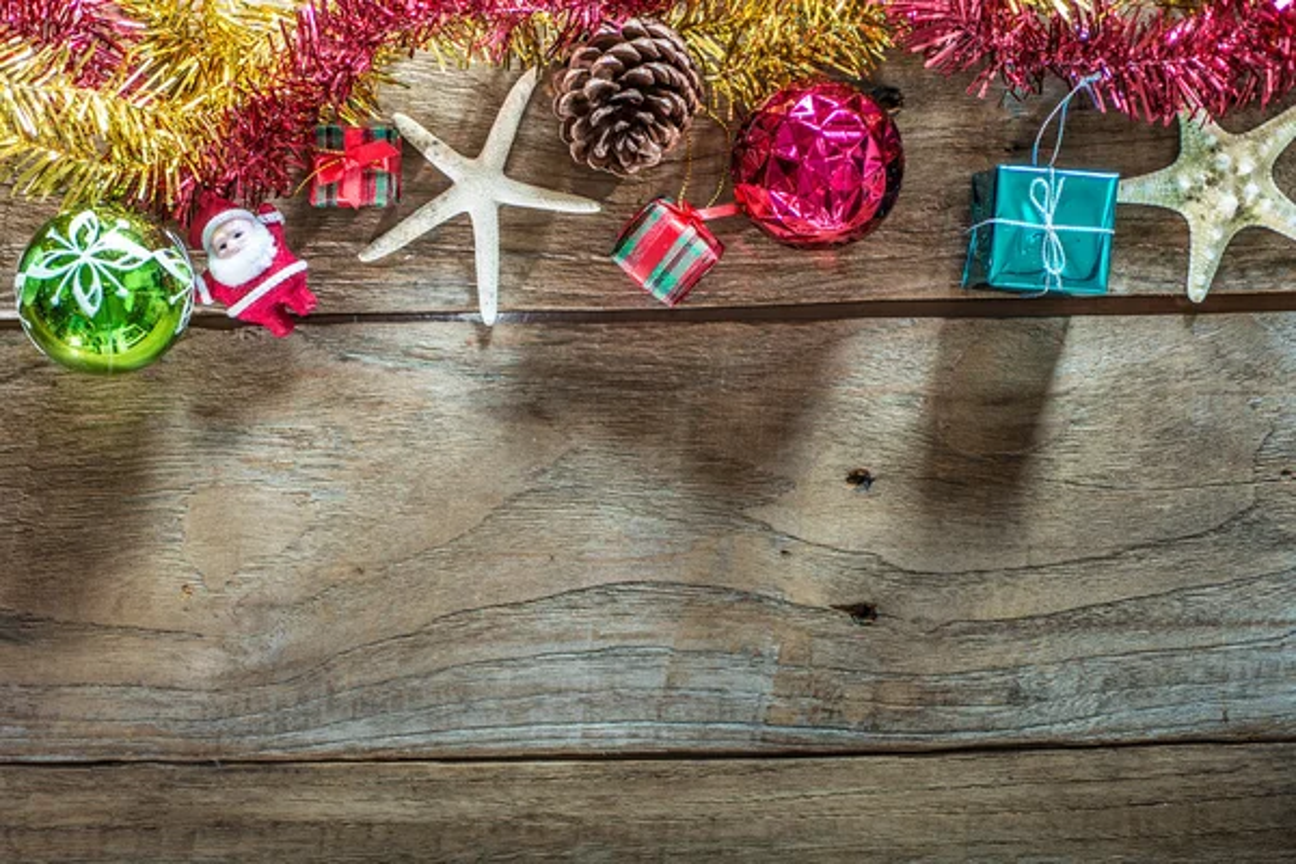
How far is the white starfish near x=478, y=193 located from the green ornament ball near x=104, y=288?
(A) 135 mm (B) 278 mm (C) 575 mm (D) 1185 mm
(A)
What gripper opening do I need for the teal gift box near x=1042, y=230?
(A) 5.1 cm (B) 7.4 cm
(A)
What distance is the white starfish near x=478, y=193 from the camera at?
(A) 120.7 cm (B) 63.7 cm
(B)
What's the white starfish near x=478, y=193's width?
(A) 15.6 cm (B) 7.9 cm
(B)
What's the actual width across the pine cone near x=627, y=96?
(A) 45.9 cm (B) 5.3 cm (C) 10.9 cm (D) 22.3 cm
(B)
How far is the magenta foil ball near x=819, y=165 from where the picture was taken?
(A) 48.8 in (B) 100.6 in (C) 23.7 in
(C)
